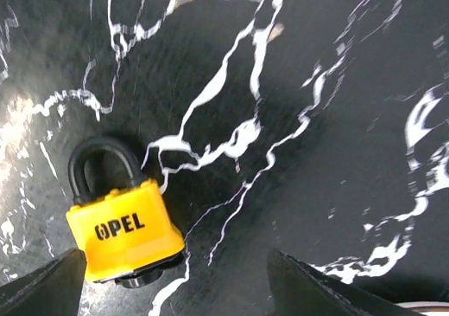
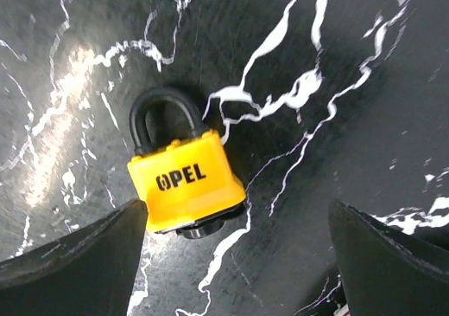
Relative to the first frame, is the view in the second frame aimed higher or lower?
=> lower
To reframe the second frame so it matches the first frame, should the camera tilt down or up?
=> up
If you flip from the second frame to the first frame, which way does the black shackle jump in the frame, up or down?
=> down
